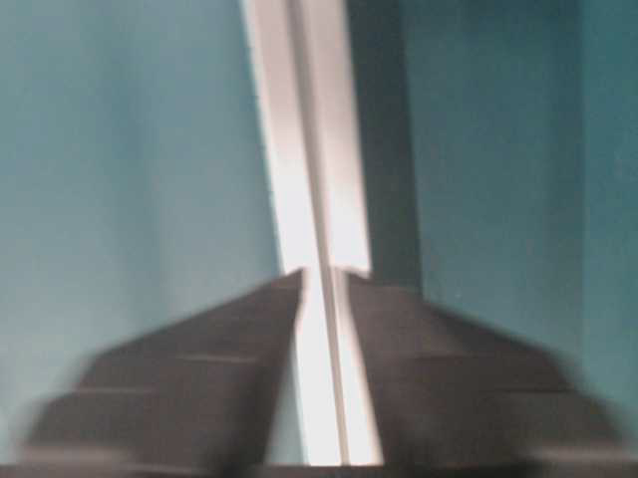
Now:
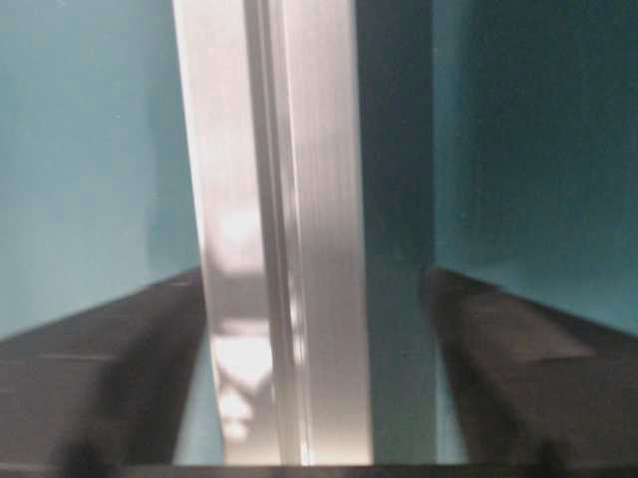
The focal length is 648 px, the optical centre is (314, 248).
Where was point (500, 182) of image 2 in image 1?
[457, 130]
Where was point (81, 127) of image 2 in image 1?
[194, 103]
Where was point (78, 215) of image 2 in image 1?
[191, 159]
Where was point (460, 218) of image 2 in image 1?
[432, 154]
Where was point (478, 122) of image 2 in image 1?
[441, 93]
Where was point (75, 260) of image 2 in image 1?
[189, 188]
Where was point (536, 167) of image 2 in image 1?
[479, 120]
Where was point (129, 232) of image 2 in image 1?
[223, 169]
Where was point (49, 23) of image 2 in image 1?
[175, 39]
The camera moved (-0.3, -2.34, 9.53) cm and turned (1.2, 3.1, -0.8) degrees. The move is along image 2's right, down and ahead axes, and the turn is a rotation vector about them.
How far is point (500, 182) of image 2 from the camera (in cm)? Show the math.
In image 1: (457, 130)
Lens distortion: small
Corrected for the turn = (457, 130) rotated by (-1.2, -3.1, 0.8) degrees = (422, 147)
Disparity in x = 422 − 500 = -78 px
Pixels from centre = 422 − 314 = 108 px
Depth = (focal length × move right − pixels from centre × move ahead) ÷ disparity = (648 × (-0.3) − 108 × 9.53) ÷ (-78) = (-194.4 − 1029.24) ÷ (-78) = -1223.64 ÷ (-78) = 15.7 cm
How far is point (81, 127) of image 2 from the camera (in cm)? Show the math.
In image 1: (194, 103)
Lens distortion: small
Corrected for the turn = (194, 103) rotated by (-1.2, -3.1, 0.8) degrees = (160, 114)
Disparity in x = 160 − 81 = 79 px
Pixels from centre = 160 − 314 = -154 px
Depth = (focal length × move right − pixels from centre × move ahead) ÷ disparity = (648 × (-0.3) − (-154) × 9.53) ÷ 79 = (-194.4 − (-1467.62)) ÷ 79 = 1273.22 ÷ 79 = 16.1 cm
